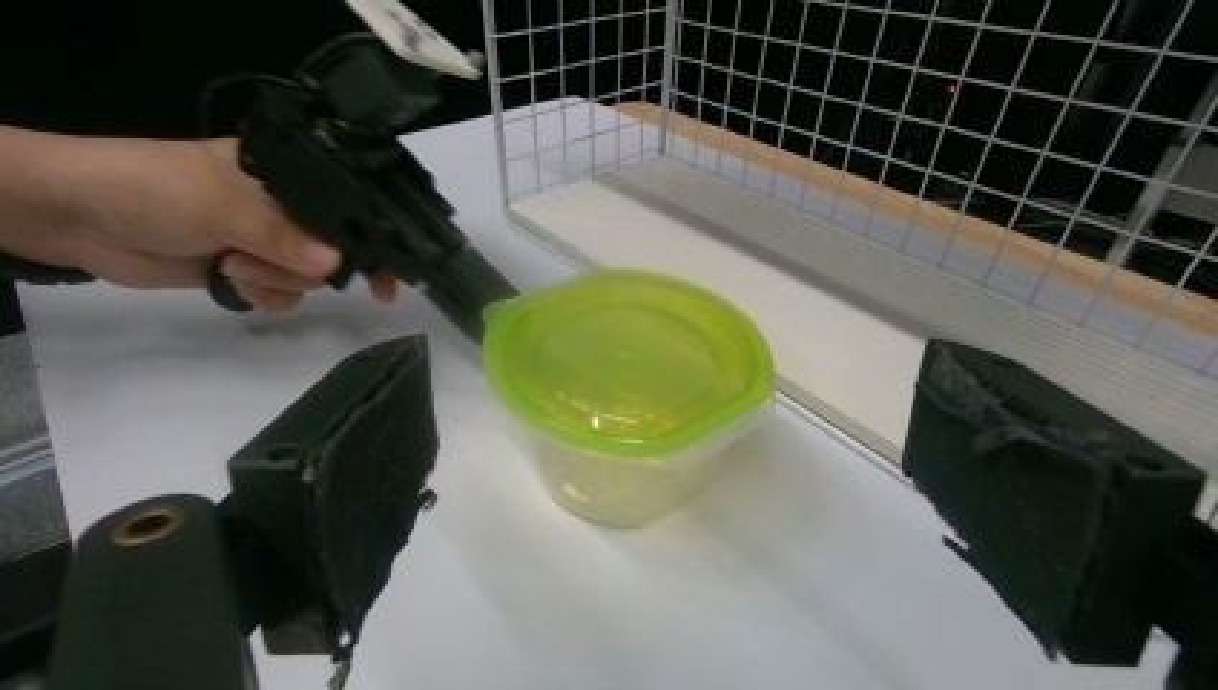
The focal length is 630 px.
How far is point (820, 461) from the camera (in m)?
0.27
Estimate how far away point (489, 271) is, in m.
0.28
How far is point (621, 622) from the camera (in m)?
0.21
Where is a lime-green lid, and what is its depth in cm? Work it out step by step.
Location: (624, 389)
Opposite edges: (486, 363), (771, 363)
Span in the image = 771 - 486 = 285 px
Physical span ≈ 10.3 cm
Distance = focal length · physical span / span in the image = 630 · 10.3 / 285 = 22.8 cm
